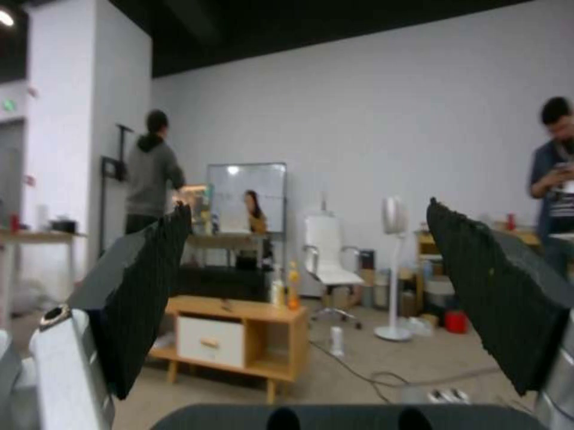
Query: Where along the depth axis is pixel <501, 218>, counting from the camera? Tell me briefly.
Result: Roughly 3.76 m from the viewpoint.
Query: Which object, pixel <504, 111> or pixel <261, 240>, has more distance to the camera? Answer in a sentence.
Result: Pixel <504, 111> sits farther back.
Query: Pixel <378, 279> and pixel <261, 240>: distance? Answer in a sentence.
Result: It's about 1.61 m.
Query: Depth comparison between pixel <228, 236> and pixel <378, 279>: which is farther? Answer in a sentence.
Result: Pixel <378, 279> is further.
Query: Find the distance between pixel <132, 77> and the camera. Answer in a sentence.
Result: That's 4.25 m.
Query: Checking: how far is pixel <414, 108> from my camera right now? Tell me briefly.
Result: Maybe 4.20 m.
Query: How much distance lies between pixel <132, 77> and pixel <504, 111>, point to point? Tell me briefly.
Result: Looks like 5.18 m.
